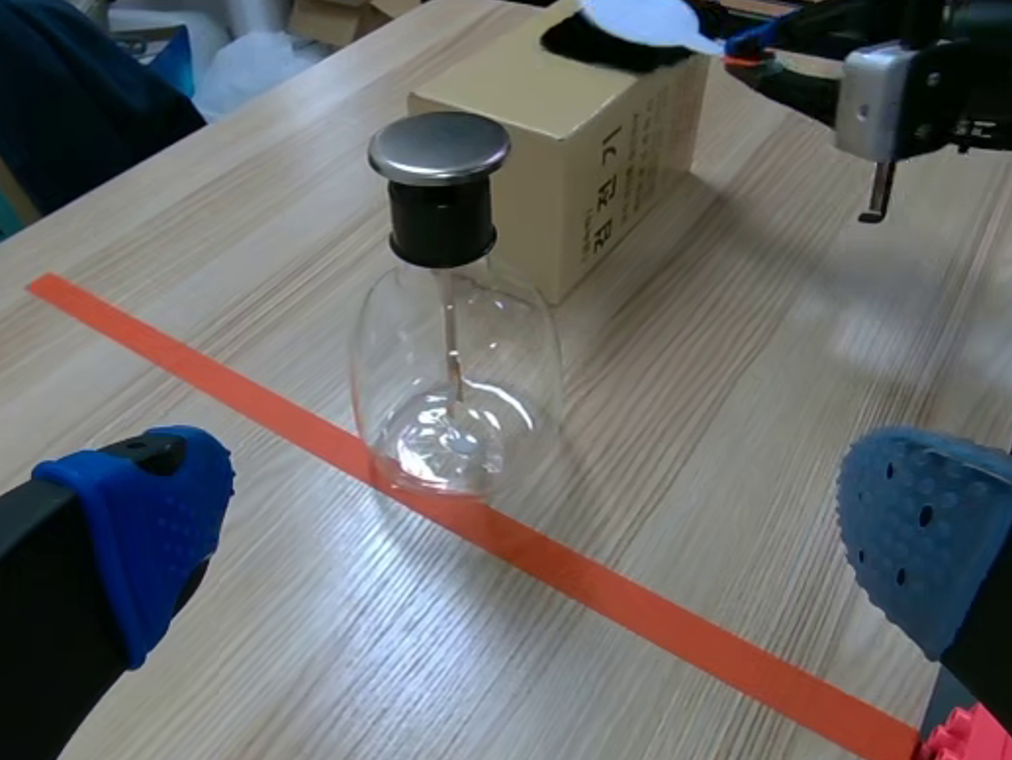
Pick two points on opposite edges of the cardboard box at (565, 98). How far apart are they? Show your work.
Actual size ≈ 13.0 cm
Endpoints: (521, 26), (639, 218)
Size in the image = √((639 − 521)² + (218 − 26)²) = 225 px
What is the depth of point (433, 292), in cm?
29.2
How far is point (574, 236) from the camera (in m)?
0.414
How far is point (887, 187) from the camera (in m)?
0.386
